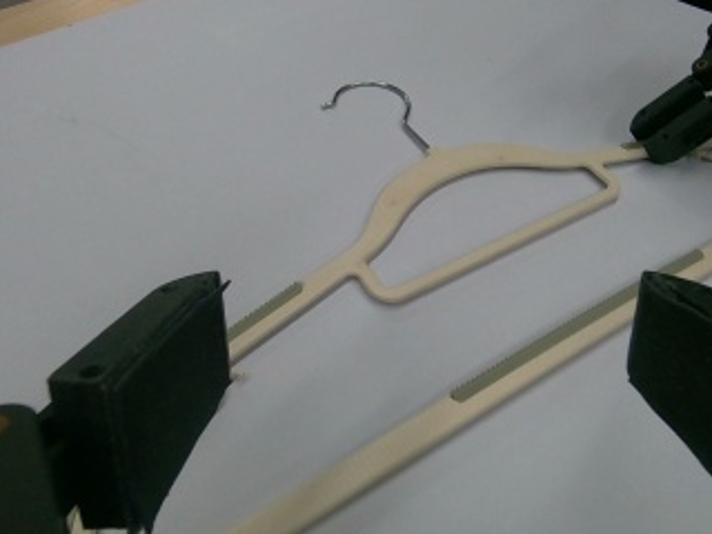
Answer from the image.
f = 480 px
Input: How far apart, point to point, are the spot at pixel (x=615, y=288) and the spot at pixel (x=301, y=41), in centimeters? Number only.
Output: 25.6
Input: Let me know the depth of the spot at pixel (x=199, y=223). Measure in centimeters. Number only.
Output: 23.0
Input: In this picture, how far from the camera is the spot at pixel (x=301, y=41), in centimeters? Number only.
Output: 33.3
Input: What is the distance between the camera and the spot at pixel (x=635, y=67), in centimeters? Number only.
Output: 33.1
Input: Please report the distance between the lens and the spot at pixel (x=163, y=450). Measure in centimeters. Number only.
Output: 7.4
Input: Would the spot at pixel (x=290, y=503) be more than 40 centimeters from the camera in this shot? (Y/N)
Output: N
